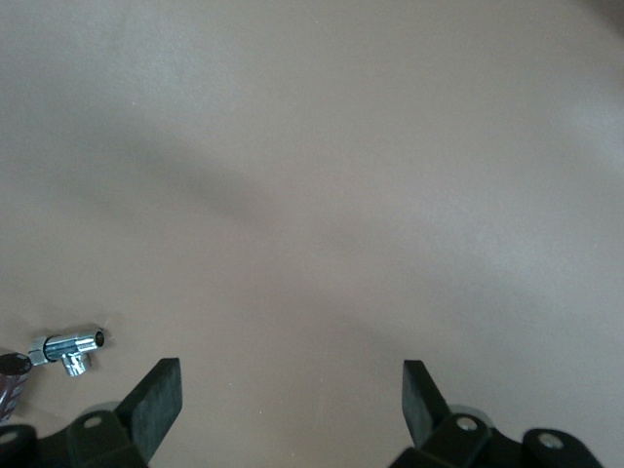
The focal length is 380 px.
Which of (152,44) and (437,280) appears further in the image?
(437,280)

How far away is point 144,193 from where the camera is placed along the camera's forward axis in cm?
32.2

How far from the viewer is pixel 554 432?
0.320ft

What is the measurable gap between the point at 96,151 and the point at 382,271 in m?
0.27

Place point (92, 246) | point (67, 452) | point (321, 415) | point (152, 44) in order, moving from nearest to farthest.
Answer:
point (67, 452)
point (152, 44)
point (92, 246)
point (321, 415)

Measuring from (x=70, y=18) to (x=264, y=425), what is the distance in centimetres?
39.3

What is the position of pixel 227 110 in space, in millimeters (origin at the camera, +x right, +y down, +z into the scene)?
(-72, -104, 309)

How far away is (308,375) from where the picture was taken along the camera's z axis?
1.190 feet

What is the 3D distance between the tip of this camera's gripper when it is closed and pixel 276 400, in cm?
22.7

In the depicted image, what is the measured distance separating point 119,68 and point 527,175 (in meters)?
0.35

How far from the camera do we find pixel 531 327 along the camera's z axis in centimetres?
35.6

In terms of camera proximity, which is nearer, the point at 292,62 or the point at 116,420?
the point at 116,420

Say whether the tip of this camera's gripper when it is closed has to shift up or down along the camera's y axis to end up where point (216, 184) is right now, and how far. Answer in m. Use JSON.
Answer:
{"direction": "up", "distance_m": 0.108}

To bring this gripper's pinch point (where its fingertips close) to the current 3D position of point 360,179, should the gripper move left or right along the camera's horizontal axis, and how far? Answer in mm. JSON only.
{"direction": "right", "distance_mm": 49}

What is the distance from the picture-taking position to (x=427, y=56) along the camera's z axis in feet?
0.99

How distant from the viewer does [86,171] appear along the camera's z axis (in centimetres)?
31.7

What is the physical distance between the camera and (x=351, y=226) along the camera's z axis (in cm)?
33.2

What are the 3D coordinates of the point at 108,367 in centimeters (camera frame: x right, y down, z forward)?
(-19.6, 12.3, 35.7)

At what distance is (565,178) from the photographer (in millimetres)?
326

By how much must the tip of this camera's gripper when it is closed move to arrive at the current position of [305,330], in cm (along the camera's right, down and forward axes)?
(0.2, 2.3, 18.8)

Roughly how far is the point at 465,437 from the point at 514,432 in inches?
14.11

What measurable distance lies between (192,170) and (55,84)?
0.414ft

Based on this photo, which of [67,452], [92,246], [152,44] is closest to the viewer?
[67,452]

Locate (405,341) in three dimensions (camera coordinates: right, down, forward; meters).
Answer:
(0.085, 0.098, 0.357)

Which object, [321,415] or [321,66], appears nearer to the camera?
[321,66]

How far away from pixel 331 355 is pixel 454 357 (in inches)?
4.70

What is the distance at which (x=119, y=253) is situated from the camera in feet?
1.09
